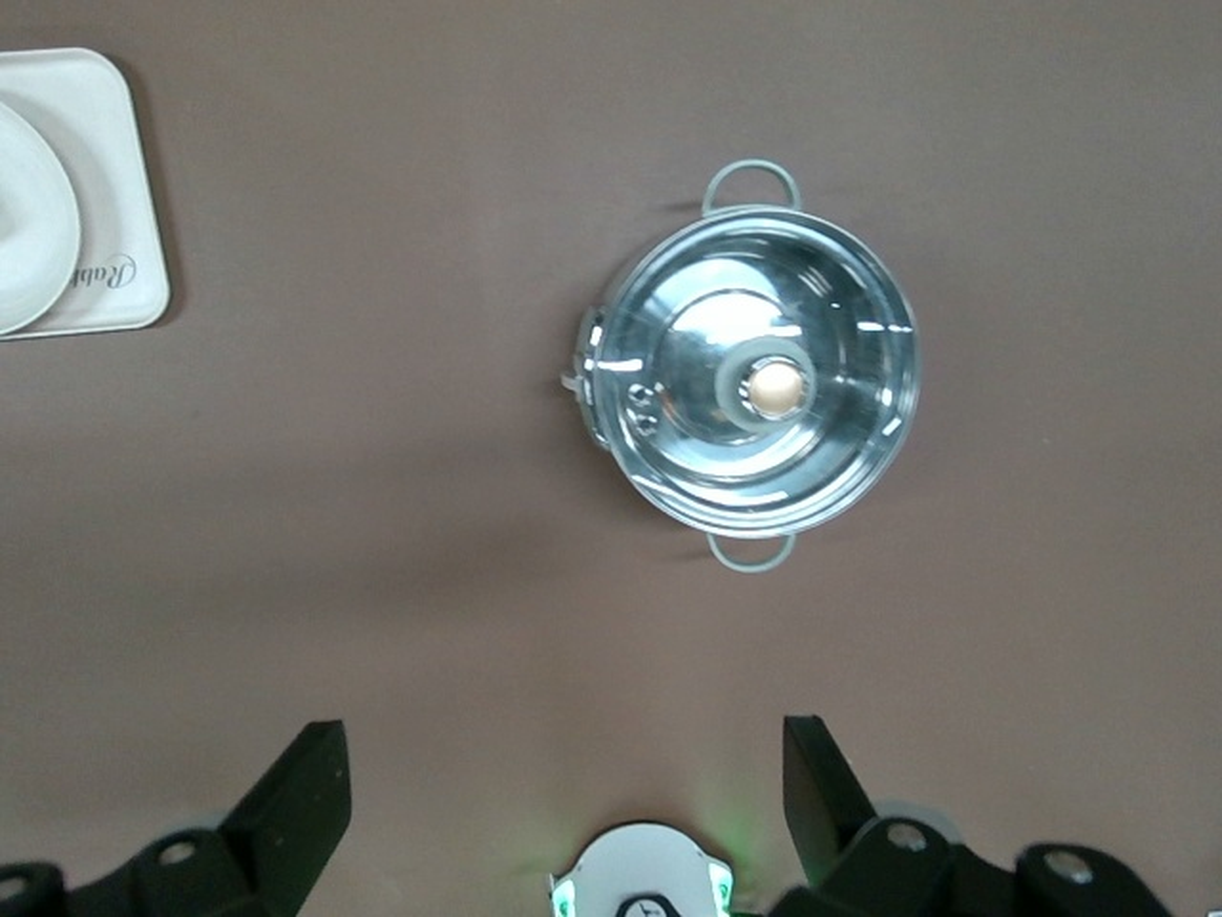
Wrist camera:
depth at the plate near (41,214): 0.61 meters
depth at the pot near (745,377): 0.51 meters
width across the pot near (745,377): 0.25 meters
